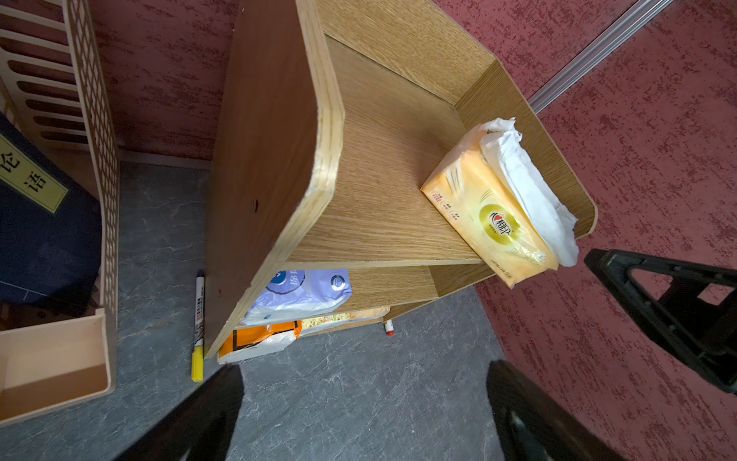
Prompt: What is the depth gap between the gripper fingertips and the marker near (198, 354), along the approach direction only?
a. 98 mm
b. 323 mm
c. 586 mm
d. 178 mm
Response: d

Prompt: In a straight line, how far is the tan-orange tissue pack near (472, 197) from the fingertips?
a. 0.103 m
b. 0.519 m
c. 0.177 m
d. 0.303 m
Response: c

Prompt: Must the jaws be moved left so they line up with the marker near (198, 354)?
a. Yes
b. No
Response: a

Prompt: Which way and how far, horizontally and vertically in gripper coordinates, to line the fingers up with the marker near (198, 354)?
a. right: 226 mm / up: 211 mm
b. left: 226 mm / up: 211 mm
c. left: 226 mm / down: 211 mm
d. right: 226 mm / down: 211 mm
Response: c

